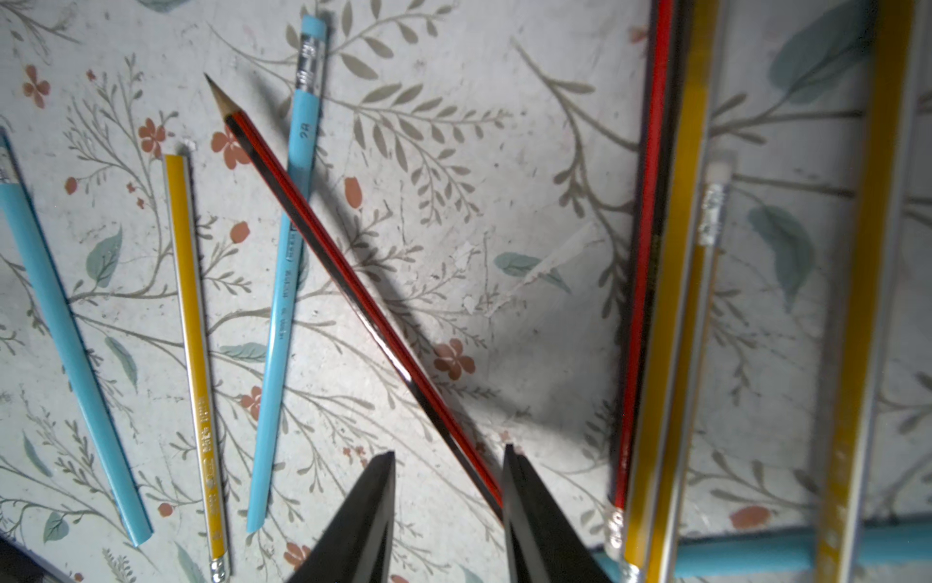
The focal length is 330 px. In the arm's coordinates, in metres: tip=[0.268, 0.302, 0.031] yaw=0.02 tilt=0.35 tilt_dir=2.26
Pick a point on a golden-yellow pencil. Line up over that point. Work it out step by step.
Golden-yellow pencil: at (176, 162)
Going straight down, the gripper lands at: (466, 430)
Error right in the image ≈ -0.105 m
Error up in the image ≈ 0.086 m
Image right, in the arm's axes = (cos(yaw), sin(yaw)) = (cos(0.02), sin(0.02)) = (1.000, 0.020)
Image up, in the arm's axes = (-sin(yaw), cos(yaw)) = (-0.020, 1.000)
Move = error right × image right + error up × image up = -0.105 × (1.000, 0.020) + 0.086 × (-0.020, 1.000) = (-0.107, 0.084) m
Goal = tip + move = (0.268, 0.302) + (-0.107, 0.084) = (0.161, 0.386) m
Distance to move = √((-0.107)² + 0.084²) = 0.136 m
Lined up before moving (within 0.02 m)? 0.136 ≥ 0.02, so no
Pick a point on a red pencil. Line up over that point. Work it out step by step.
Red pencil: at (306, 221)
Going straight down, the gripper lands at: (466, 430)
Error right in the image ≈ -0.052 m
Error up in the image ≈ 0.067 m
Image right, in the arm's axes = (cos(yaw), sin(yaw)) = (cos(0.02), sin(0.02)) = (1.000, 0.020)
Image up, in the arm's axes = (-sin(yaw), cos(yaw)) = (-0.020, 1.000)
Move = error right × image right + error up × image up = -0.052 × (1.000, 0.020) + 0.067 × (-0.020, 1.000) = (-0.053, 0.066) m
Goal = tip + move = (0.268, 0.302) + (-0.053, 0.066) = (0.215, 0.368) m
Distance to move = √((-0.053)² + 0.066²) = 0.085 m
Lined up before moving (within 0.02 m)? 0.085 ≥ 0.02, so no
